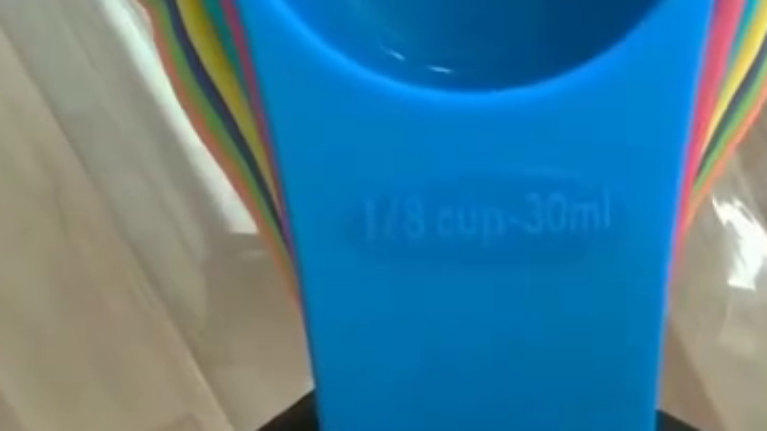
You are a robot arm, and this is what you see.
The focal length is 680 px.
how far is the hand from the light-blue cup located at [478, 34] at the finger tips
roughly 6.1 centimeters
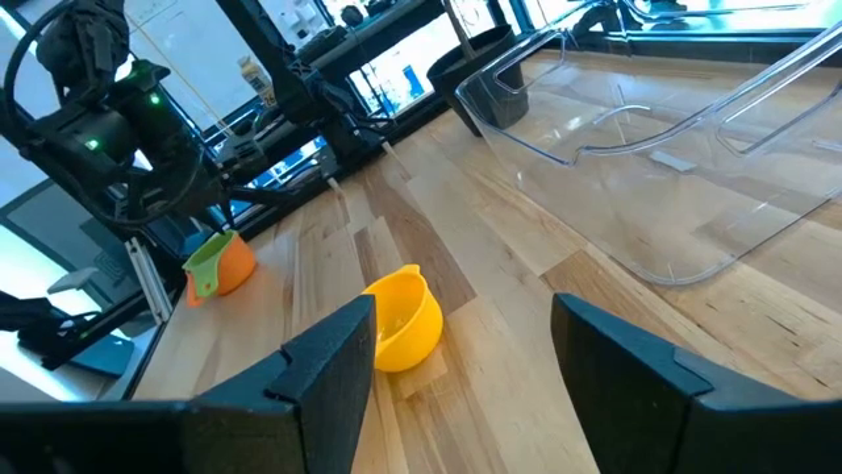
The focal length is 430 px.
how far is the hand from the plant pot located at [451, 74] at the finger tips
roughly 44.4 centimeters
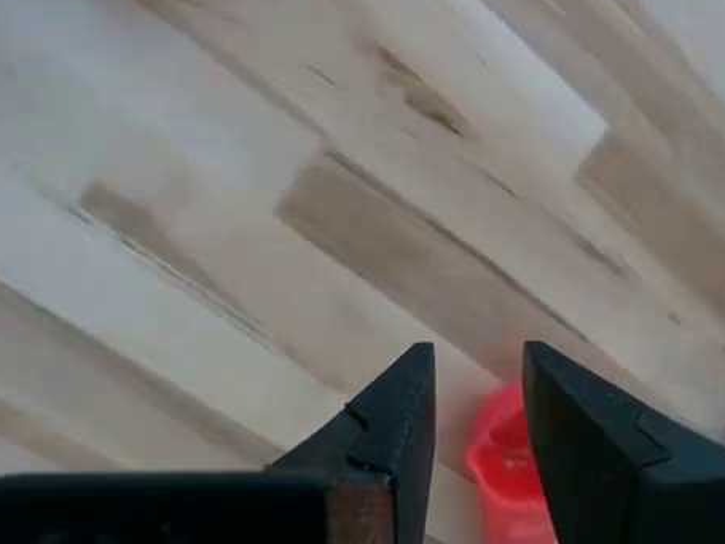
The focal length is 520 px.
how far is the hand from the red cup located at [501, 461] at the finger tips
roughly 15.1 centimeters
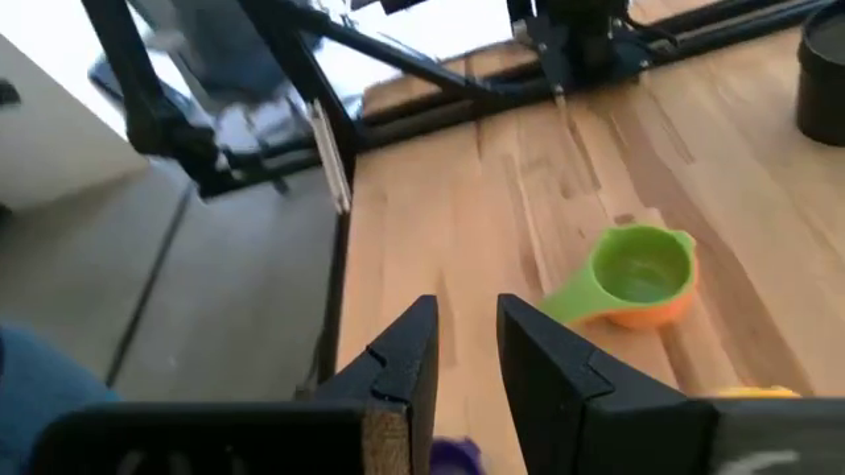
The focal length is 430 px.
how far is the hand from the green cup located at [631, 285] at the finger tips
roughly 32.6 centimeters
